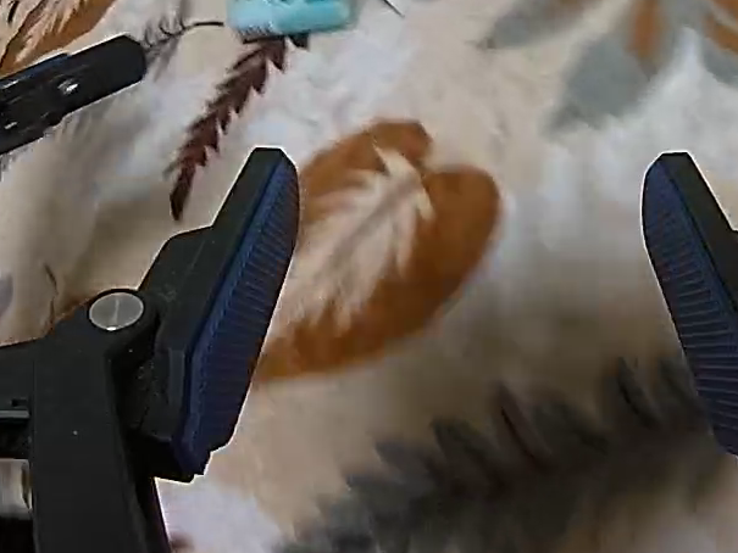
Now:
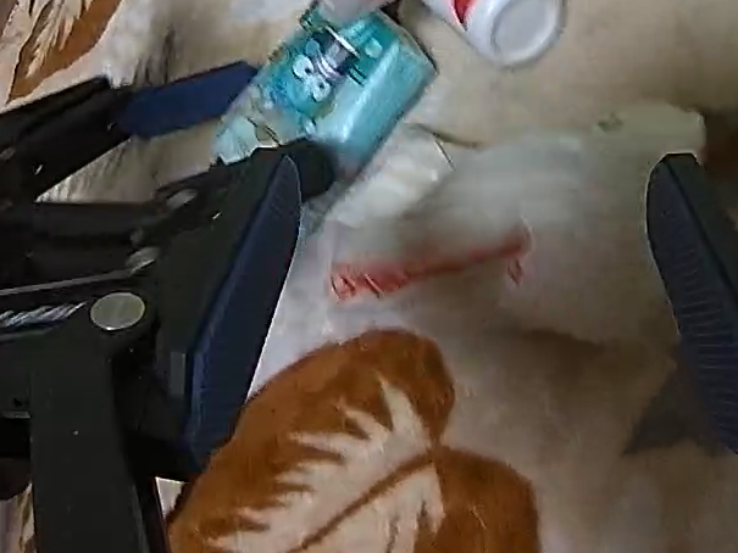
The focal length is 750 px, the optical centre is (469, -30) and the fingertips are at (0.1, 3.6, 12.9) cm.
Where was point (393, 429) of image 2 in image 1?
[389, 175]
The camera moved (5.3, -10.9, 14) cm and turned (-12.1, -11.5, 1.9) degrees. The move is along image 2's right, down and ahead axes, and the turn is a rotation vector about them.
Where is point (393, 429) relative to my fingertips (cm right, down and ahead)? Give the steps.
Same point in image 1: (389, 175)
Lens distortion: too large to triangulate
Estimated depth ≈ 18.0 cm
Right of the camera ≈ -2.1 cm
Down from the camera ≈ 12.8 cm
From the fingertips = (right, down, depth) - fingertips = (-2.1, 12.8, 18.0) - (0.1, 3.6, 12.9) = (-2.2, 9.2, 5.1) cm
Between the fingers? no
